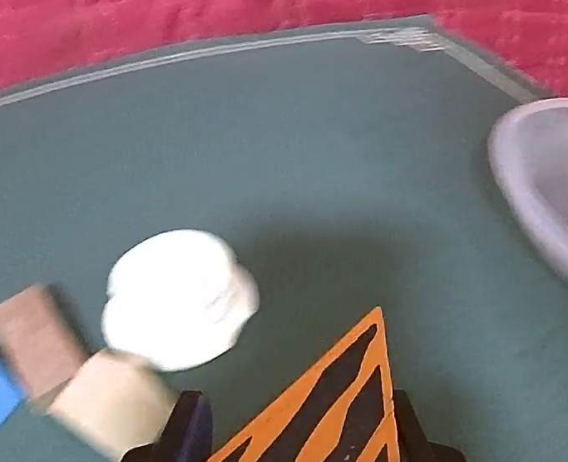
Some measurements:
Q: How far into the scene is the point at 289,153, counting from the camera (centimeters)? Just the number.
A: 32.5
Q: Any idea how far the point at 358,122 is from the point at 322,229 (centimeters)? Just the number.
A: 12.2
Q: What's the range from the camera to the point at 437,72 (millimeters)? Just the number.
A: 431
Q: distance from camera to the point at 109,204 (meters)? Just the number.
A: 0.289
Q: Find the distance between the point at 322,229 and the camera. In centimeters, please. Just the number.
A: 26.6
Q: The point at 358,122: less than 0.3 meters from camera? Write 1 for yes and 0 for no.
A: 0
